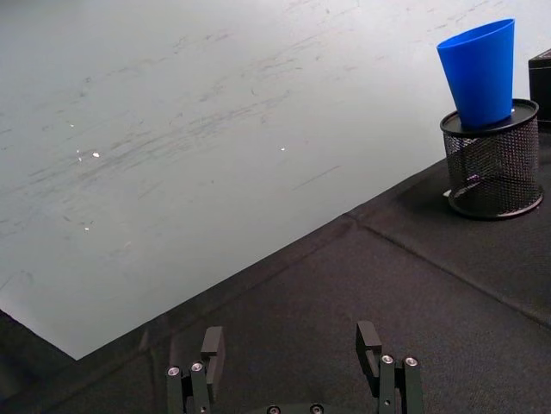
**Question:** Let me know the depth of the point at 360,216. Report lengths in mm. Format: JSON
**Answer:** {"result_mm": 446}

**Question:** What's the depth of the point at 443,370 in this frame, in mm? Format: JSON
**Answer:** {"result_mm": 233}

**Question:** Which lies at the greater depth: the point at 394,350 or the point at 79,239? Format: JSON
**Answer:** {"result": "point at 79,239"}

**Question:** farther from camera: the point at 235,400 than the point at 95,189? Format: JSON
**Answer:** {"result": false}

